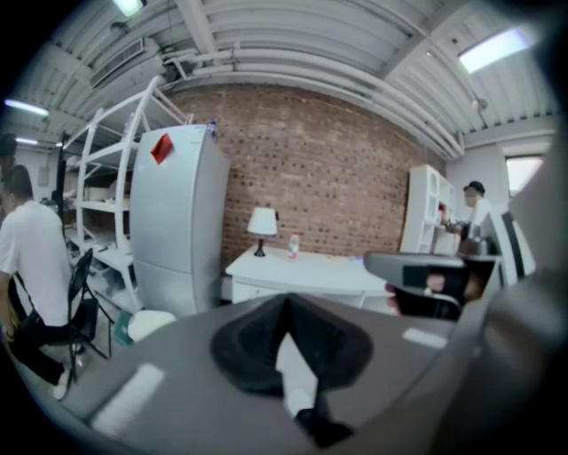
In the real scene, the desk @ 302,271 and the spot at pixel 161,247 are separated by 0.9 m, point to point.
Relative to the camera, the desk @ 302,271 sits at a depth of 0.8 m.
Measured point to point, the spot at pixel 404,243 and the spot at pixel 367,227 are 0.6 m apart.
